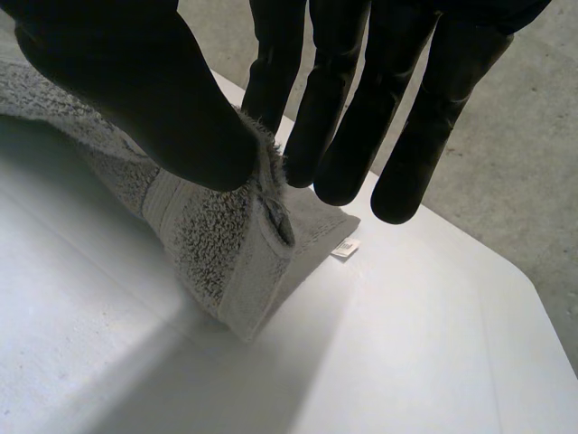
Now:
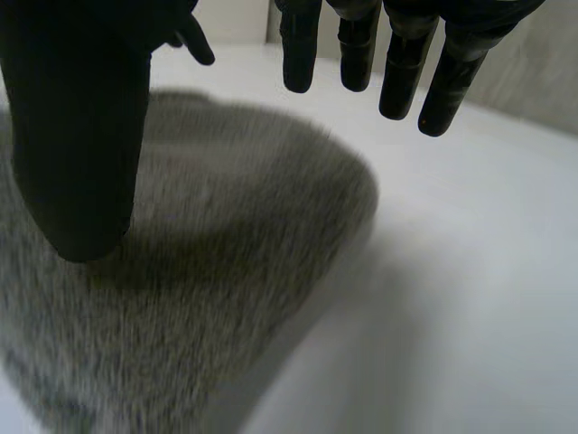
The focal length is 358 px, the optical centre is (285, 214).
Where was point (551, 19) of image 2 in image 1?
[307, 27]
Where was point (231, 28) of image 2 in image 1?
out of view
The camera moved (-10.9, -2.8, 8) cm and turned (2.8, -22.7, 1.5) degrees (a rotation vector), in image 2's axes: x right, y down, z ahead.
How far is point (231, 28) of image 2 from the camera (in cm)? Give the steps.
Match in image 1: out of view, so can't triangulate
Estimated depth ≈ 88.3 cm
